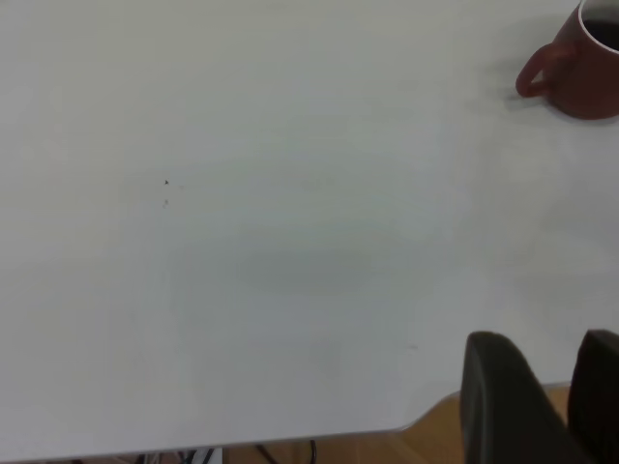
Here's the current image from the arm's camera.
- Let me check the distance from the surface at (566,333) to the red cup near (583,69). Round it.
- 23 centimetres
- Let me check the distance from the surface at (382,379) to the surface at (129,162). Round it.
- 30 centimetres
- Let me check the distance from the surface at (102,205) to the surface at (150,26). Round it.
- 21 centimetres
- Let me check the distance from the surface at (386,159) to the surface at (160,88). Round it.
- 23 centimetres
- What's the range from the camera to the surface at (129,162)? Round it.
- 55 centimetres
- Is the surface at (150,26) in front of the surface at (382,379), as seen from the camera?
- No
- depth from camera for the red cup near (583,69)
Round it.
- 52 centimetres
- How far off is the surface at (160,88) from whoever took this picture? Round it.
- 59 centimetres
